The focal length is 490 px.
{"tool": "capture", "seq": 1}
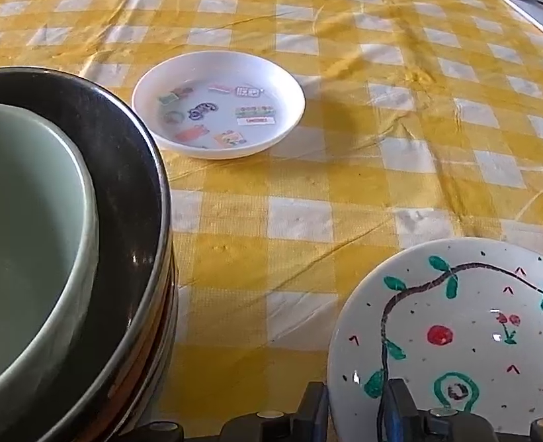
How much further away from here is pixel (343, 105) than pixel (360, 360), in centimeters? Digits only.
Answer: 13.6
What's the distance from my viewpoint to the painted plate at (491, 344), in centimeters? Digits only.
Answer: 18.2
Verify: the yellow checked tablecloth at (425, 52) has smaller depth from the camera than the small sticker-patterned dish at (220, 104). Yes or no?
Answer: no
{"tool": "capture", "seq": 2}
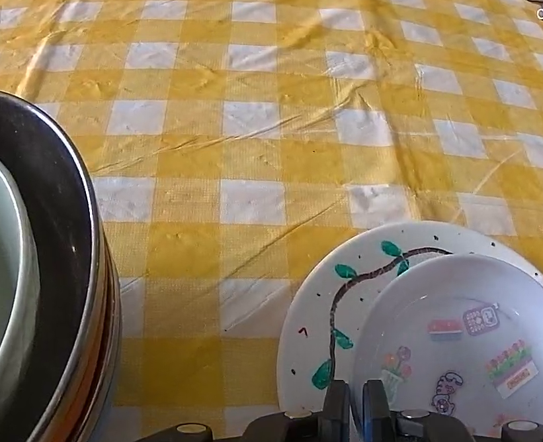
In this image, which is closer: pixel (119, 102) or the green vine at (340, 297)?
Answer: green vine at (340, 297)
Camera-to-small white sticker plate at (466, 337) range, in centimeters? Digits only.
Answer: 17.1
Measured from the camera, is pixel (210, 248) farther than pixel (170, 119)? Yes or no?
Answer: no
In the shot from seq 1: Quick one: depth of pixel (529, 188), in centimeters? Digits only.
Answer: 27.8
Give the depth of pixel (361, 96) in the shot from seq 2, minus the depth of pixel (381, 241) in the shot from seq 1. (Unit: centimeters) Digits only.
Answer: 6.1
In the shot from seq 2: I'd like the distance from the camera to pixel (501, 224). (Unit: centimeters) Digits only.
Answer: 25.2
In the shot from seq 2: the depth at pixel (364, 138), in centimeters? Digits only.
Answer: 27.4
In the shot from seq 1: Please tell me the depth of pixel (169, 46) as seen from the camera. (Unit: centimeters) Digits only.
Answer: 33.2
